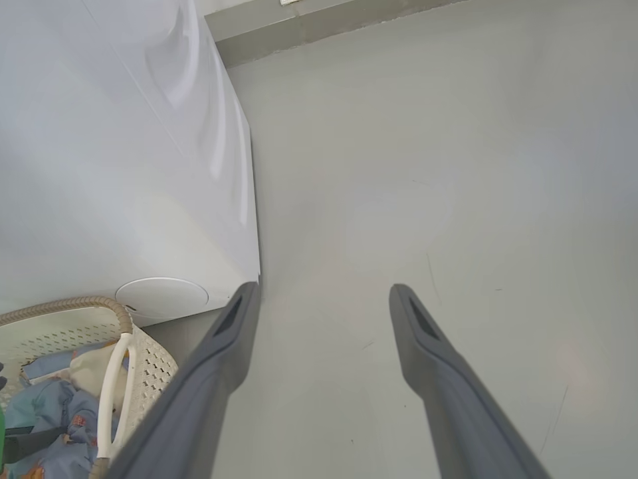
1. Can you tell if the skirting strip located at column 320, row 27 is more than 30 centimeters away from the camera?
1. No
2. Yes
2.
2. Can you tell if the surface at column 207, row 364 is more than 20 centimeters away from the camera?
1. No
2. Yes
1.
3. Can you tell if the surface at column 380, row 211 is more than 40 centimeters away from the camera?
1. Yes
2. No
1.
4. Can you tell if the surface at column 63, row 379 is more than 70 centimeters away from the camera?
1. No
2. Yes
1.
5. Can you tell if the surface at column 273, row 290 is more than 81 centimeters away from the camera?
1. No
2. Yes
1.
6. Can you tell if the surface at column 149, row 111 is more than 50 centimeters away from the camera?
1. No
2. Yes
1.
